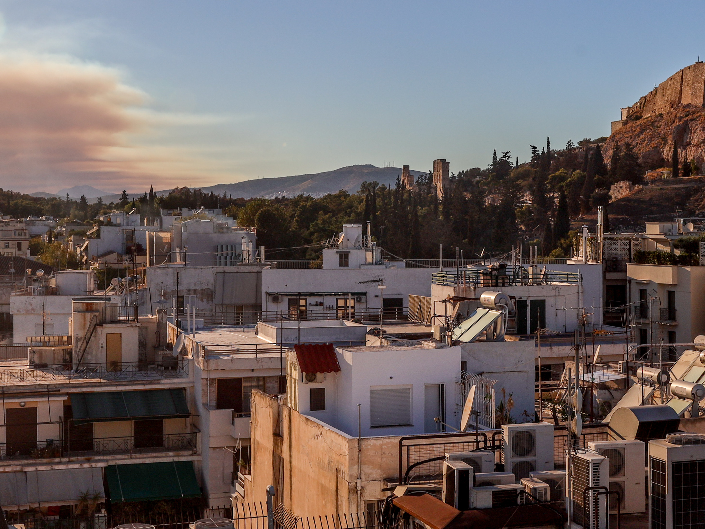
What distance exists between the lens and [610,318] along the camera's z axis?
127 feet

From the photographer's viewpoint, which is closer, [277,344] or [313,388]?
[313,388]

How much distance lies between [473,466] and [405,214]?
6311cm

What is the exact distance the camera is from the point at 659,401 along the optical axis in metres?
14.8

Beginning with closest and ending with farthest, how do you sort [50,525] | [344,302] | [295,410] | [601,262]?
[295,410] < [50,525] < [344,302] < [601,262]

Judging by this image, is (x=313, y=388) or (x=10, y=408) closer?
(x=313, y=388)

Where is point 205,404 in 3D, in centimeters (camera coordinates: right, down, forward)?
(-284, 271, 2139)

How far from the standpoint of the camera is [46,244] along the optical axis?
8110 centimetres

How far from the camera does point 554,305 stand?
1204 inches

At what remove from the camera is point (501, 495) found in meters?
9.90

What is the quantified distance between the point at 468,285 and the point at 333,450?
14.8m

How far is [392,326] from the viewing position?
27477mm

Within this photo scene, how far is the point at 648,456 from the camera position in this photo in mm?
9610

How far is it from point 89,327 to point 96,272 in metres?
21.9

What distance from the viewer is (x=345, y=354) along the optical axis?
16.2 metres

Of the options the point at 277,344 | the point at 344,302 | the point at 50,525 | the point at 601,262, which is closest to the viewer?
the point at 50,525

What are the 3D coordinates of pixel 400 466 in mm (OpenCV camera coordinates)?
(619, 2526, 13789)

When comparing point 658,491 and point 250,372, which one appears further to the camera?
point 250,372

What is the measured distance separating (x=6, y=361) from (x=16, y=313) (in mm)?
7282

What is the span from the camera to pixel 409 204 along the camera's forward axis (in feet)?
250

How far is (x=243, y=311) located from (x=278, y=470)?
63.0 feet

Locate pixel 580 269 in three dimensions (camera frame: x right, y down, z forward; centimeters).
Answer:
(774, 18, 3643)

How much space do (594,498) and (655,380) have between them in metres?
7.62
